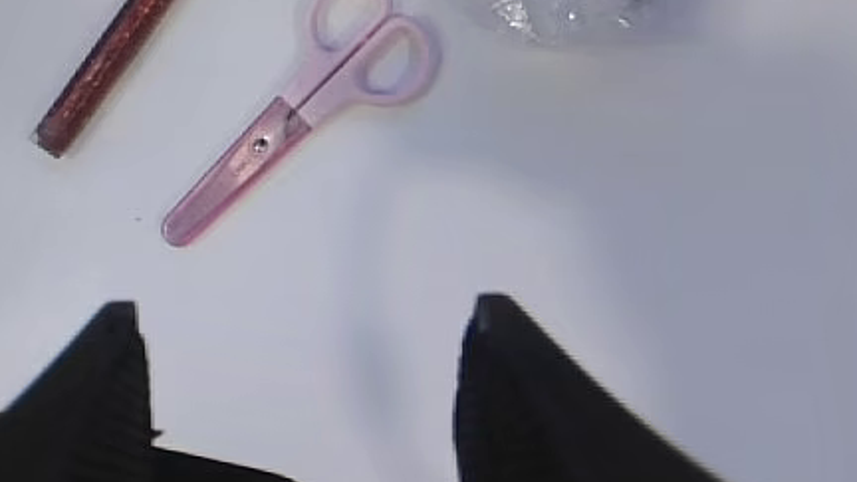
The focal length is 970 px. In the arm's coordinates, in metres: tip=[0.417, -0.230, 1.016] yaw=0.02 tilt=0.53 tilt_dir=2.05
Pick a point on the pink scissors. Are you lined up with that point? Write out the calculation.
Pink scissors: pixel (298, 104)
Where the gripper would land: (447, 219)
Offset right in the image ≈ -0.054 m
Offset up in the image ≈ 0.042 m
Image right, in the arm's axes = (cos(yaw), sin(yaw)) = (cos(0.02), sin(0.02)) = (1.000, 0.020)
Image up, in the arm's axes = (-sin(yaw), cos(yaw)) = (-0.020, 1.000)
Move = offset right · image right + offset up · image up = -0.054 · (1.000, 0.020) + 0.042 · (-0.020, 1.000) = (-0.055, 0.041) m
Target = tip + move = (0.417, -0.230) + (-0.055, 0.041) = (0.362, -0.189) m
Length of the move = √((-0.055)² + 0.041²) = 0.069 m
Lined up (within 0.02 m)? 0.069 ≥ 0.02, so no
